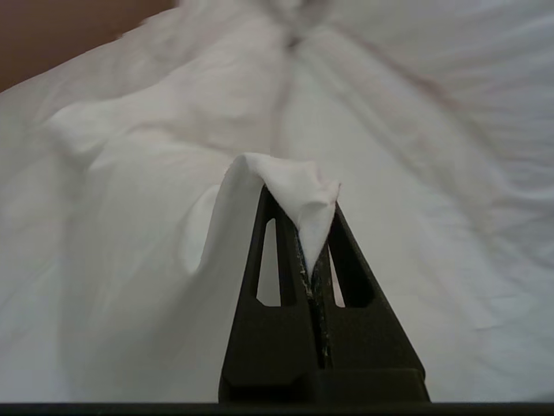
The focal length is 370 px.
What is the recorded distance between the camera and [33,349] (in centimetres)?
56.2

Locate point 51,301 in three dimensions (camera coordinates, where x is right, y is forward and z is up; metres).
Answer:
(-0.386, 0.624, -0.160)

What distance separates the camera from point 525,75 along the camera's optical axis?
42.6 centimetres

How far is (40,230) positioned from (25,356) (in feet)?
0.981

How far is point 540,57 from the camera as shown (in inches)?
16.33

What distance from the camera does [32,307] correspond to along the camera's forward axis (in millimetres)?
628

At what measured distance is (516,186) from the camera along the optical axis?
0.438 m

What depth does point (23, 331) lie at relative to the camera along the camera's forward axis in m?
0.597

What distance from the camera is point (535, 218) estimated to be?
1.427 ft

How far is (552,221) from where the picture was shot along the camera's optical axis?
434 millimetres

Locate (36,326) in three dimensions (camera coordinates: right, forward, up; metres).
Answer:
(-0.394, 0.595, -0.194)

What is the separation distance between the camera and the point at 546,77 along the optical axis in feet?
1.353

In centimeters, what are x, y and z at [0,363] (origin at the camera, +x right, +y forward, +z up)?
(-42.4, 55.7, -23.9)
